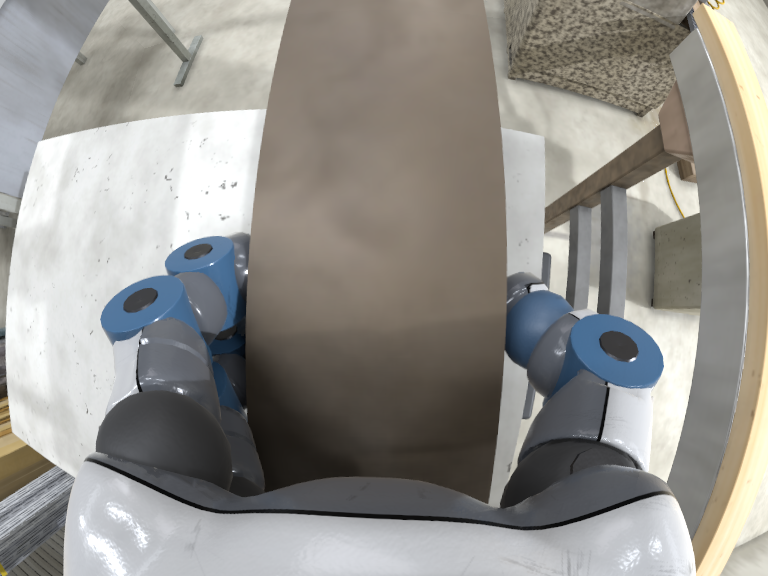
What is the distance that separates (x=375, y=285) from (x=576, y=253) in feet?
1.784

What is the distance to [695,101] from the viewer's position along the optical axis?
0.213 meters

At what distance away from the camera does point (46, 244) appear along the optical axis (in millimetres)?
329

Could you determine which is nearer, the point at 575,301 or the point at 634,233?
the point at 575,301

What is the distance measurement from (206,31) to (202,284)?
1773 mm

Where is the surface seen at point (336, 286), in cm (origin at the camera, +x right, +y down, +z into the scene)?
(-1.2, 0.0, 9.1)

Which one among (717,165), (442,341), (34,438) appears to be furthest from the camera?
(34,438)

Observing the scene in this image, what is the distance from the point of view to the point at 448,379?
0.088 metres

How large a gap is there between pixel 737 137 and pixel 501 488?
0.384 meters

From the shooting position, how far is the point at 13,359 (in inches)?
12.78

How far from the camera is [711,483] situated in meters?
0.162

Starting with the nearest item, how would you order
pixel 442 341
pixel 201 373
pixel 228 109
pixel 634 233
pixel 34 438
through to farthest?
pixel 201 373, pixel 442 341, pixel 34 438, pixel 634 233, pixel 228 109

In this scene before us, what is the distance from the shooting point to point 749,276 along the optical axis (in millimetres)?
167

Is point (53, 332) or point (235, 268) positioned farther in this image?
point (53, 332)

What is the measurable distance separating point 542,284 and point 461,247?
3.2 cm

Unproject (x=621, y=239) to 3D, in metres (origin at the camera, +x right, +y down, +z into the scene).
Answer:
(0.330, -0.067, 0.413)

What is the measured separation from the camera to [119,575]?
0.077ft

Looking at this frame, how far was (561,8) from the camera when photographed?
2.219ft

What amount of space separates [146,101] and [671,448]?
2646mm

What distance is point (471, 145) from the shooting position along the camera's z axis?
91 millimetres

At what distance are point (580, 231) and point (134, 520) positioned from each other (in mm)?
624

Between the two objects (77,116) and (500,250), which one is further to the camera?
(77,116)

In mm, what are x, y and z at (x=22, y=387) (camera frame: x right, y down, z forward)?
(-550, 151, 321)
